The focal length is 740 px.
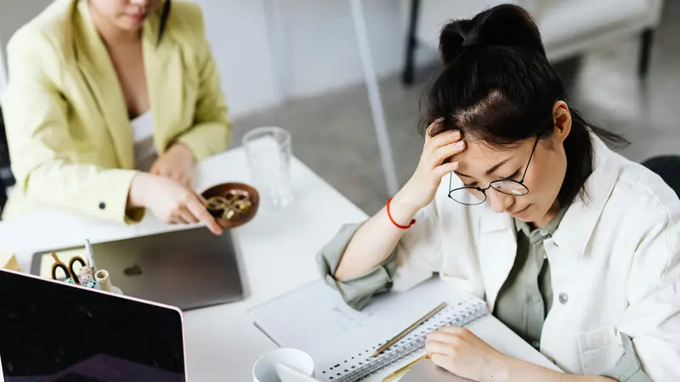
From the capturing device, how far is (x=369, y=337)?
3.67 feet

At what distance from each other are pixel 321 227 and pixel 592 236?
0.52 meters

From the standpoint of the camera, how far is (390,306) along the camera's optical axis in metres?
1.19

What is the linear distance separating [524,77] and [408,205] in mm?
304

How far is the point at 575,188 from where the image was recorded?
1104 millimetres

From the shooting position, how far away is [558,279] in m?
1.13

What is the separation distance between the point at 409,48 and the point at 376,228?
7.88 ft

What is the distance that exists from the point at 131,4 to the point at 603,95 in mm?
2410

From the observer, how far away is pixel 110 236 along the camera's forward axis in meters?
1.41

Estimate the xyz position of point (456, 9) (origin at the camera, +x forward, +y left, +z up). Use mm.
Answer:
(3055, -479, 748)

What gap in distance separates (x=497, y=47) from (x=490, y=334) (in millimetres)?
433

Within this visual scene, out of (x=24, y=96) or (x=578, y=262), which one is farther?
(x=24, y=96)

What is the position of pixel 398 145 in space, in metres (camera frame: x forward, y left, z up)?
(3.11, -0.24, 0.19)

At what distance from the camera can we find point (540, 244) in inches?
46.2

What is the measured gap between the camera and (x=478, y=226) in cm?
124

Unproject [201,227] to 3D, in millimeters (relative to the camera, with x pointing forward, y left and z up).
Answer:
(1421, 267, -69)

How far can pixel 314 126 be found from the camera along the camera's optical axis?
3334 millimetres

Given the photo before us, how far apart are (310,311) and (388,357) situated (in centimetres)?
17

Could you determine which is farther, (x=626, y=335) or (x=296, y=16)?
(x=296, y=16)

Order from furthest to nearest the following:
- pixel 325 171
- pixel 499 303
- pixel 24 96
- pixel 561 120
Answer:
1. pixel 325 171
2. pixel 24 96
3. pixel 499 303
4. pixel 561 120

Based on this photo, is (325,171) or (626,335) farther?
(325,171)

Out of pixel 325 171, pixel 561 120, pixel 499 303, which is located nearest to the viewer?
pixel 561 120

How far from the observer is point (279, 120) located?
3.39 meters
